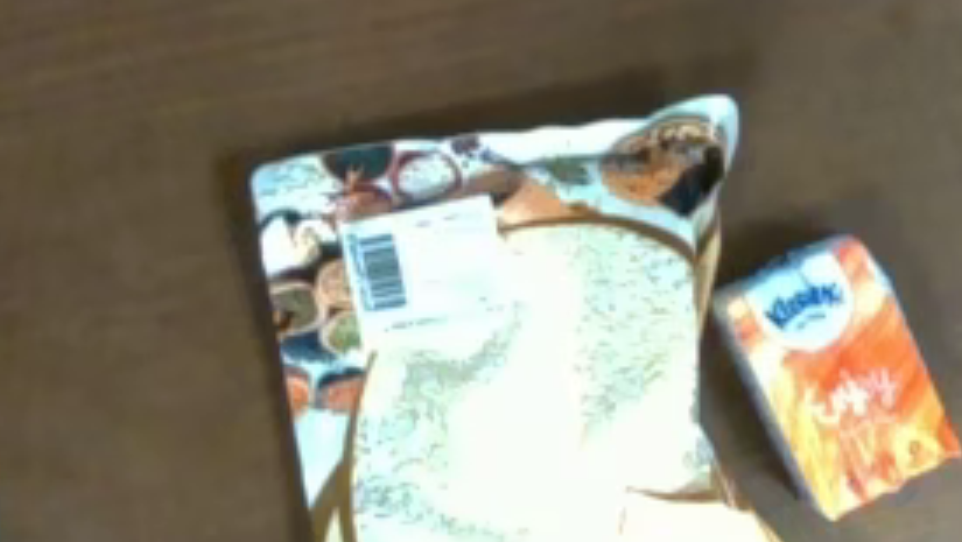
### Suppose the arm on whichever side of the frame is closer handles the orange-and-white packet at (820, 340). Is that the left-side arm?
no

### If this photo were placed immediately to the left of another photo, would the orange-and-white packet at (820, 340) be closer to the join than to this photo's outer edge?
yes

